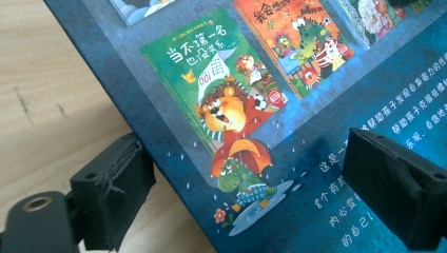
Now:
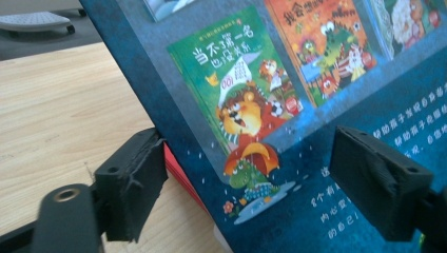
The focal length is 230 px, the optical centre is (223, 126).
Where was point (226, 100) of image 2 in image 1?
moved
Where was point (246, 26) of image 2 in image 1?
moved
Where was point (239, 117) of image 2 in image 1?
moved
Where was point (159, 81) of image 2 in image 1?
moved
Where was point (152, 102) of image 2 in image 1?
moved
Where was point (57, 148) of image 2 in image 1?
out of view
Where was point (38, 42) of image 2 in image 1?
out of view
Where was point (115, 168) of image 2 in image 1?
on the gripper
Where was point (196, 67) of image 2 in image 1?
moved
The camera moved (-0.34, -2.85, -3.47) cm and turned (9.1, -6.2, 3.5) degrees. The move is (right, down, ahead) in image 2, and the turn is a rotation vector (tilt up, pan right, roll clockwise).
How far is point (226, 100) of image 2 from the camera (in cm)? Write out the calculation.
In image 1: it moved, so can't triangulate
Depth by eye: about 9.2 cm
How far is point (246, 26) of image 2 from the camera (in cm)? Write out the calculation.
In image 1: it moved, so can't triangulate
Depth by eye: about 9.4 cm
